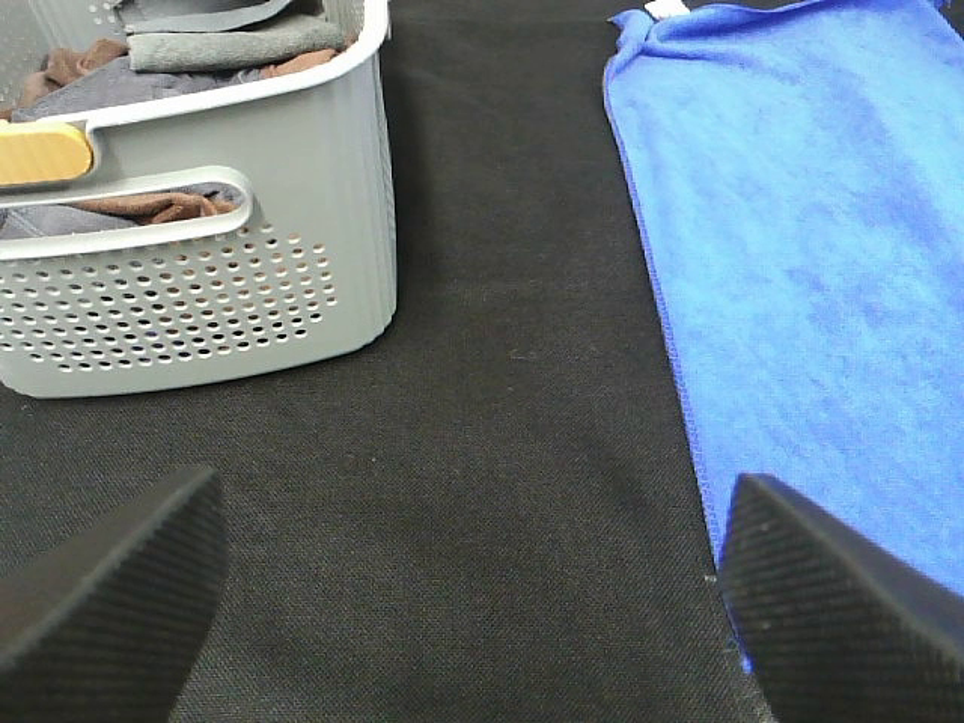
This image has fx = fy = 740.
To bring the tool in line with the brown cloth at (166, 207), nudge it left.
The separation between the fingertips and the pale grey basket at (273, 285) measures 28.9 centimeters.
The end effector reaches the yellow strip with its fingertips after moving 16.3 centimeters to the left, 3.5 centimeters up and 18.8 centimeters forward.
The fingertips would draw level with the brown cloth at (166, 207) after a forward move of 35.7 centimeters.
